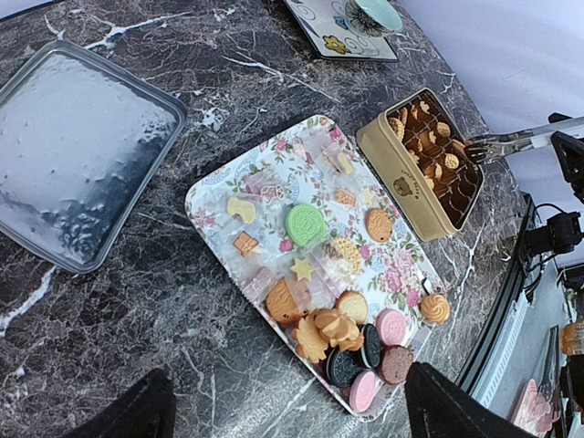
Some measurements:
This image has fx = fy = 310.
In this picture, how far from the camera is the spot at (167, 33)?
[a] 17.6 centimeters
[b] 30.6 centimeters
[b]
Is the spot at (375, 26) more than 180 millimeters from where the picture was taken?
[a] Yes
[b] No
[a]
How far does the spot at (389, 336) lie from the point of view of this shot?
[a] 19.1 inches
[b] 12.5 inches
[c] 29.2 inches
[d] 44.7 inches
[b]
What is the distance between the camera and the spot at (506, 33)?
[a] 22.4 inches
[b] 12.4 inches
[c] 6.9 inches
[a]
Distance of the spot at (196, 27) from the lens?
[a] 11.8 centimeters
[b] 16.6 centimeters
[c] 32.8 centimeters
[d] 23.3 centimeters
[c]
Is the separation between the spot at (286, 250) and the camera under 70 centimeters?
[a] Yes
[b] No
[a]
